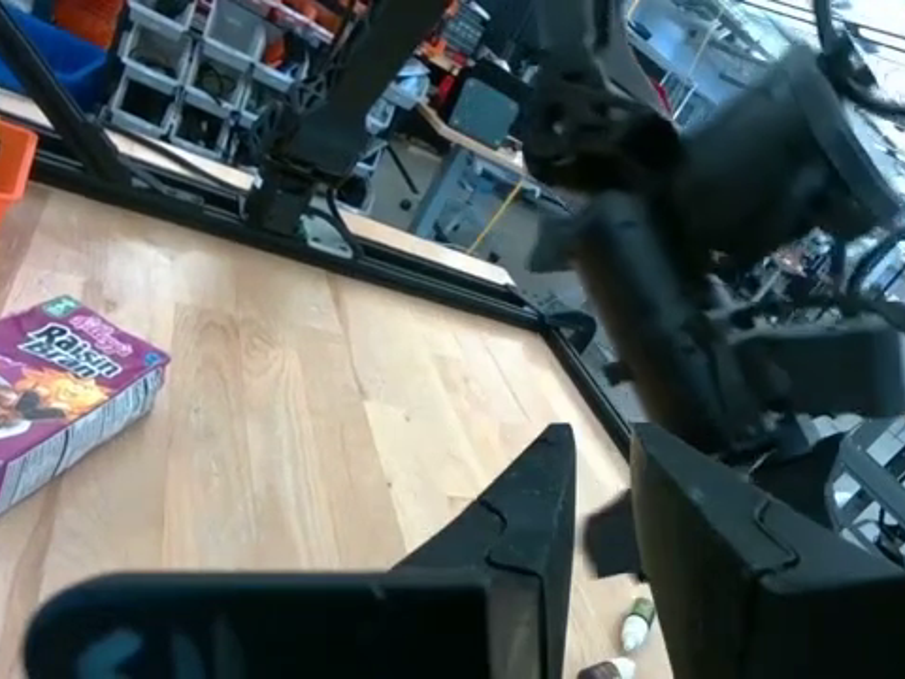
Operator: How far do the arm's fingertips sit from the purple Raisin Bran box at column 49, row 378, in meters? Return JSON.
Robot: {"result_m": 0.323}
